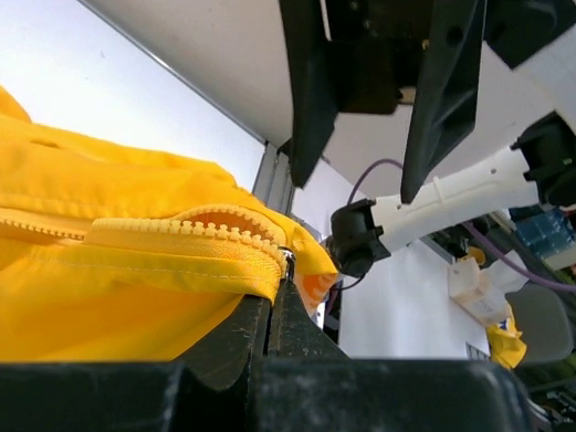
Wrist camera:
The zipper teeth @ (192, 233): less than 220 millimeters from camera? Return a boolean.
True
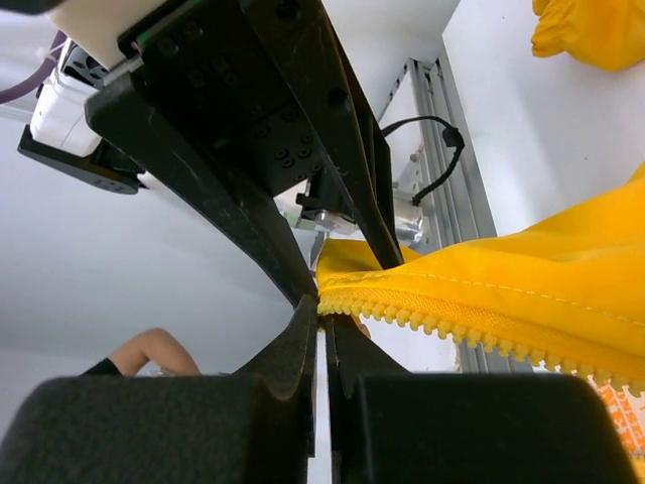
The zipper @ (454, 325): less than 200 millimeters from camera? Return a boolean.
True
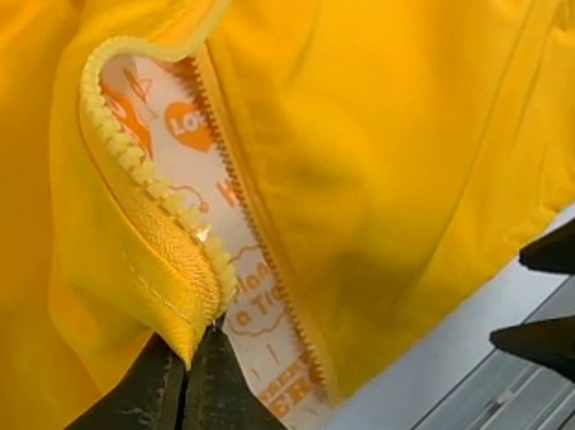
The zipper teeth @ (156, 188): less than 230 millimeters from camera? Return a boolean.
True
